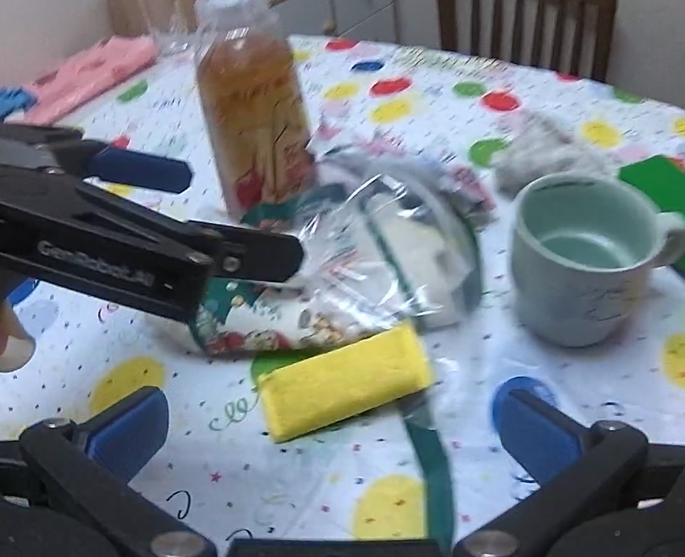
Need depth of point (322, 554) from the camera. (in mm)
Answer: 60 millimetres
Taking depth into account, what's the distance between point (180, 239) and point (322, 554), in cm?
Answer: 11.9 centimetres
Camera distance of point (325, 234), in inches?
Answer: 13.0 inches
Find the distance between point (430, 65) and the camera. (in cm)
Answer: 57.8 centimetres
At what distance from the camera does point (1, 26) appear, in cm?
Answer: 70.1 centimetres
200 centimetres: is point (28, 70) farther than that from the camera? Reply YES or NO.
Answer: NO
